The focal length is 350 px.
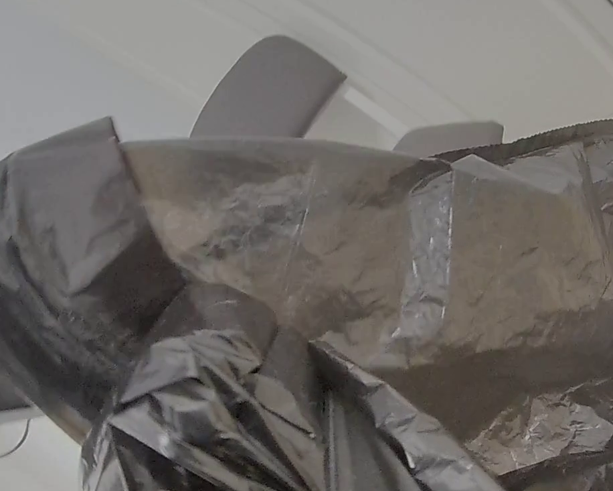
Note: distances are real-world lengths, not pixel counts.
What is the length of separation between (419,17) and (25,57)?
1.301 metres

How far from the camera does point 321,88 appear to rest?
624 millimetres

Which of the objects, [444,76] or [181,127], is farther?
[181,127]

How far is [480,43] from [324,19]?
29.0 cm

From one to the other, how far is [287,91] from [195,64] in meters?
0.348

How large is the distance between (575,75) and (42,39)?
153.1cm

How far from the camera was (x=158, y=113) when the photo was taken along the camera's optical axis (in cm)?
94.7

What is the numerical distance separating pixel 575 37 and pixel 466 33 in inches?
7.20

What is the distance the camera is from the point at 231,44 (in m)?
0.712

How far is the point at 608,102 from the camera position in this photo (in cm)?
46.0

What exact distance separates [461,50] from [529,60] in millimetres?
121

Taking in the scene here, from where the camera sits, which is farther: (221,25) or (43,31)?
(43,31)

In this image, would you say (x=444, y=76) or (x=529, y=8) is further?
(x=444, y=76)

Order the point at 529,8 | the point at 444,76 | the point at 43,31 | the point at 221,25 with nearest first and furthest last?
the point at 529,8 → the point at 444,76 → the point at 221,25 → the point at 43,31

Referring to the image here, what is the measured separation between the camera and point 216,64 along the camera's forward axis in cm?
78.1

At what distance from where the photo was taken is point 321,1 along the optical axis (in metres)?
0.554

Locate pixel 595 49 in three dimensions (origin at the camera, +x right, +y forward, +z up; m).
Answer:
(0.470, 0.406, 0.310)

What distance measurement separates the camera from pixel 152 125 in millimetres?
945

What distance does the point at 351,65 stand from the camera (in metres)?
0.647

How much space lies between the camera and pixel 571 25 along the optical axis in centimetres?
40.0

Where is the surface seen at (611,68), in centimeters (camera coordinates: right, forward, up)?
(50.8, 41.4, 28.5)

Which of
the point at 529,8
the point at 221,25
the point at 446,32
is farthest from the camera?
the point at 221,25

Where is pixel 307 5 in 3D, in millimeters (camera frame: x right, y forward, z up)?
(0, 570, 452)
